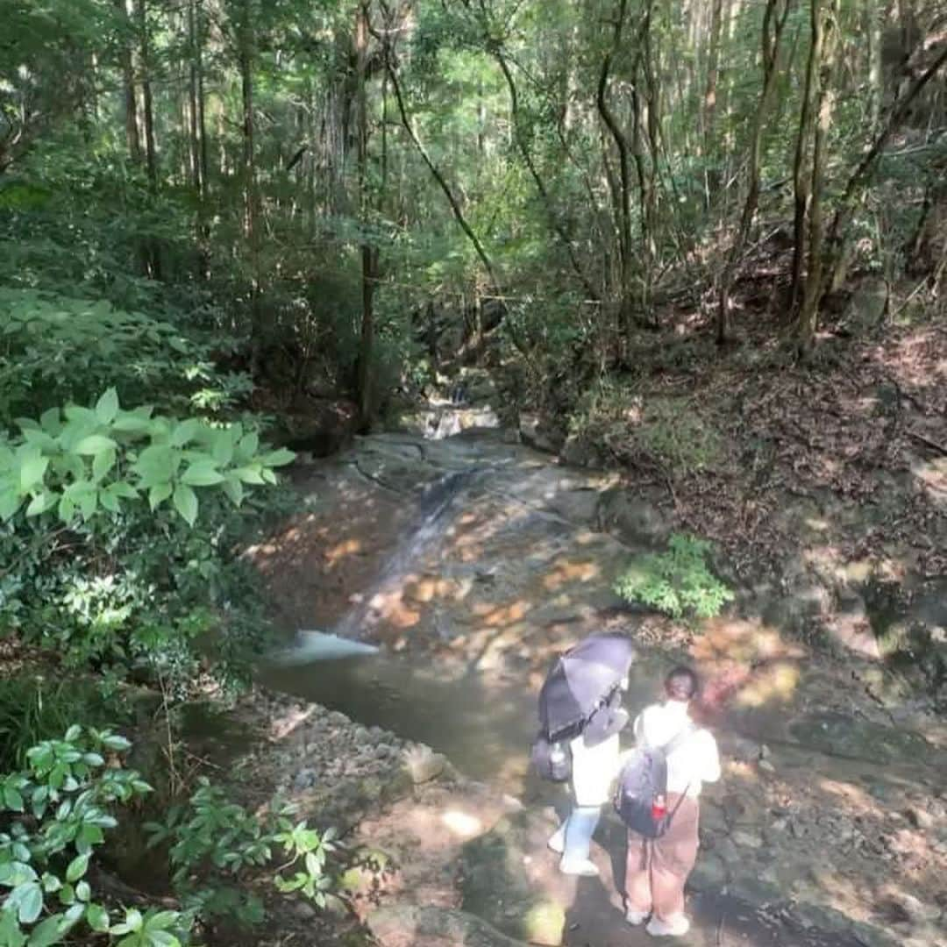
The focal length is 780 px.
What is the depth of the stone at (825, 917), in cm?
408.2
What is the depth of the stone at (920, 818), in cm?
508.2
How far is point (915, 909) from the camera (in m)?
4.238
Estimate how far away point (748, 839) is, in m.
4.812
